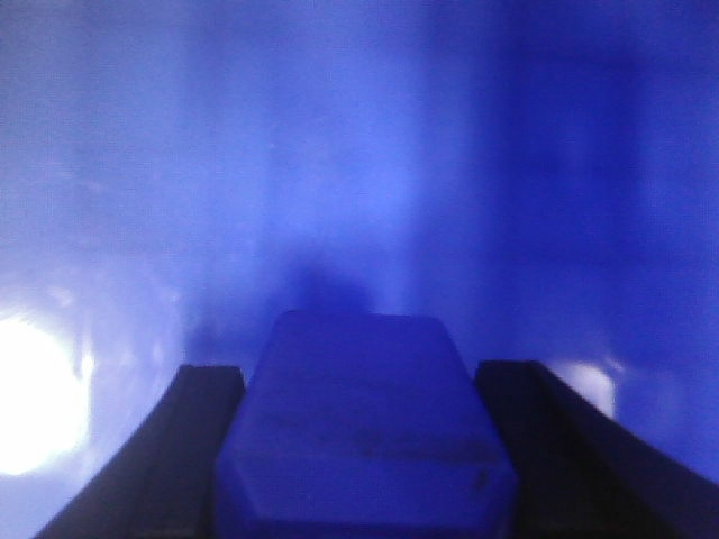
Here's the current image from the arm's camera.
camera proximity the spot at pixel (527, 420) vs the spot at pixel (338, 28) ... the spot at pixel (527, 420)
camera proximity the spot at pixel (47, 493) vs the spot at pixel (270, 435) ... the spot at pixel (270, 435)
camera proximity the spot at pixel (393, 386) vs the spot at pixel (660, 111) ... the spot at pixel (393, 386)
